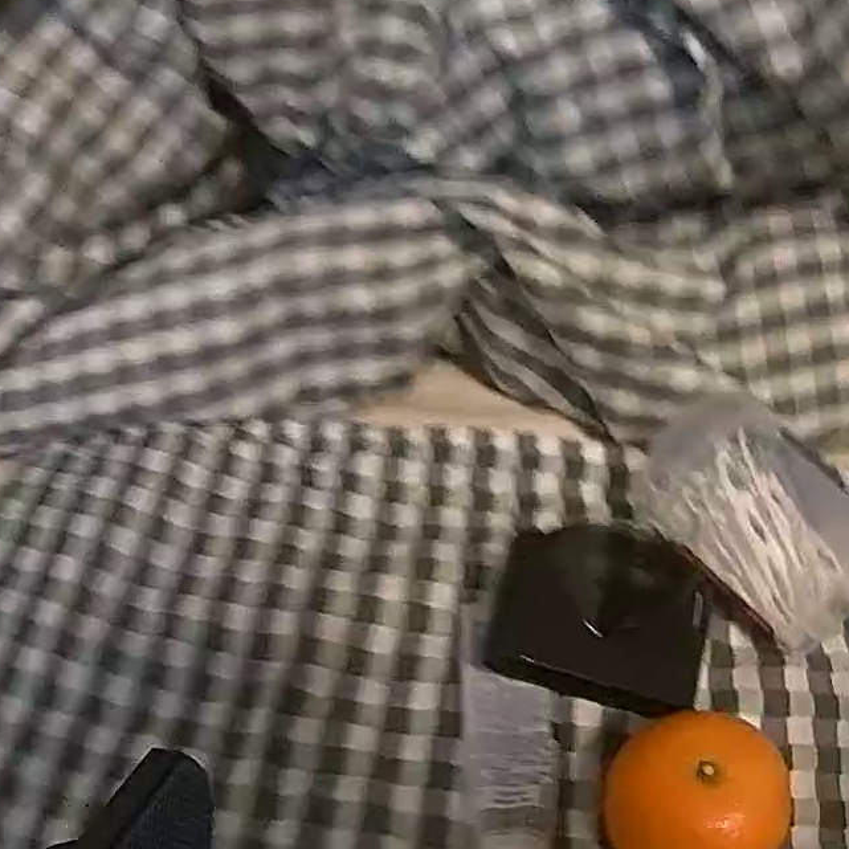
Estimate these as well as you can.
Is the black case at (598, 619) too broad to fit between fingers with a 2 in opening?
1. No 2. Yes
2
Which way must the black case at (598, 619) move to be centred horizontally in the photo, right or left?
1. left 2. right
1
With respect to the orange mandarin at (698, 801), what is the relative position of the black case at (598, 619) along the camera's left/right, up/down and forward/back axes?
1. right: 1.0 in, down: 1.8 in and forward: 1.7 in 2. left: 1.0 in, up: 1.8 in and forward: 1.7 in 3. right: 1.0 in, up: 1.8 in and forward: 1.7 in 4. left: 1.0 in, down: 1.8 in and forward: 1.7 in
2
